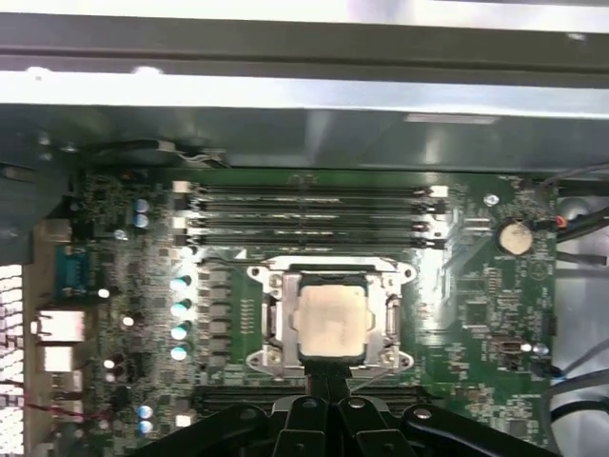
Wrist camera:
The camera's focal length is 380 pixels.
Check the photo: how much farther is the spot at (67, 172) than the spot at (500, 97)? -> 10 centimeters
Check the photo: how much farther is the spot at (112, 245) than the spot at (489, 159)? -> 4 centimeters
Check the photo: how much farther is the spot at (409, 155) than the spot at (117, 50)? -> 11 centimeters
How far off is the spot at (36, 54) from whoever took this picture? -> 8 centimeters
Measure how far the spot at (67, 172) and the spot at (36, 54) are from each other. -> 12 centimeters
